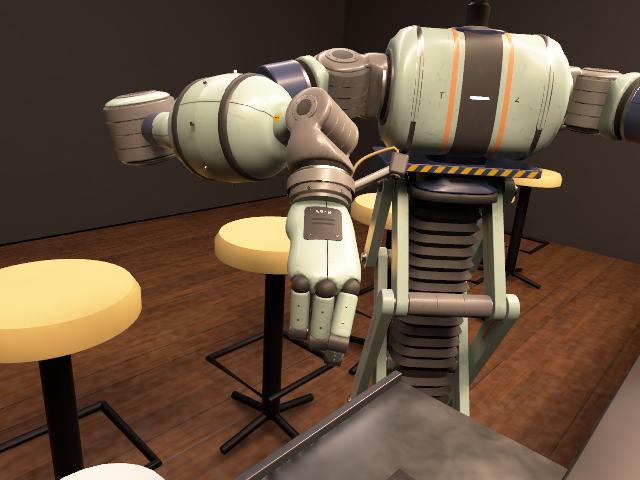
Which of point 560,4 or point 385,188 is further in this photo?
point 560,4

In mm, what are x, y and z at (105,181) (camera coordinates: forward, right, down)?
(3860, -1711, -467)

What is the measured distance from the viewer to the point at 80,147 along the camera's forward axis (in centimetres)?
365.3

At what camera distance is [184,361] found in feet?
7.18

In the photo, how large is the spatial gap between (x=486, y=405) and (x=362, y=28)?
4360 mm

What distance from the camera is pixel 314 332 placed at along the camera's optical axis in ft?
1.33

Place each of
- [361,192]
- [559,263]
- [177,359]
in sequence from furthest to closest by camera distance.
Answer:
1. [361,192]
2. [559,263]
3. [177,359]

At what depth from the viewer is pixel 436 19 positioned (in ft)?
15.16

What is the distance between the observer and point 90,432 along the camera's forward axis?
1.73 meters

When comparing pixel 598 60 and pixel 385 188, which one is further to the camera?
pixel 598 60

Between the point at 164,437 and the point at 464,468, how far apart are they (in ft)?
4.80

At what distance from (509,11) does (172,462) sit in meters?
4.28

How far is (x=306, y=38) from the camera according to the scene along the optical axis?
501.0 centimetres

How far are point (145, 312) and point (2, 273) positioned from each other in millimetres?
1498

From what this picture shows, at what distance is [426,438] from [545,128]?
0.55 m

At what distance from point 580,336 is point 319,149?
269.4cm

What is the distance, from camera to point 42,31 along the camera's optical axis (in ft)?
10.76

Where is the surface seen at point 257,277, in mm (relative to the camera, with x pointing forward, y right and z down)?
(3146, -406, 244)

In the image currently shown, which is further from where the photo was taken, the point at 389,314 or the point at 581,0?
the point at 581,0

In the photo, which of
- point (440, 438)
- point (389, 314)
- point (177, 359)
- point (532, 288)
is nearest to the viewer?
point (440, 438)

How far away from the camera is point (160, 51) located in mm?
3913

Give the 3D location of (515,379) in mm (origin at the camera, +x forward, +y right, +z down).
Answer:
(2215, 895, 638)

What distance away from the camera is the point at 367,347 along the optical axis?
3.383 feet
